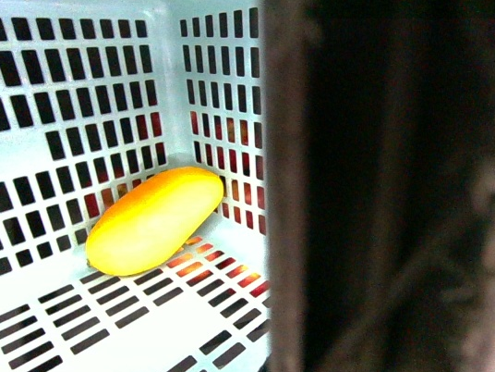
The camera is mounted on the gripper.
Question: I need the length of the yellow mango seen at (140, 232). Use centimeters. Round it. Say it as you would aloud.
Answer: Eleven centimetres

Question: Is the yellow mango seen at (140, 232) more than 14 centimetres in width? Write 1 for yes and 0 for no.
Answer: 0

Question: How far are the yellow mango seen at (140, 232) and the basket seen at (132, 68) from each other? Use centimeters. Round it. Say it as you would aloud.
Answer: Thirteen centimetres

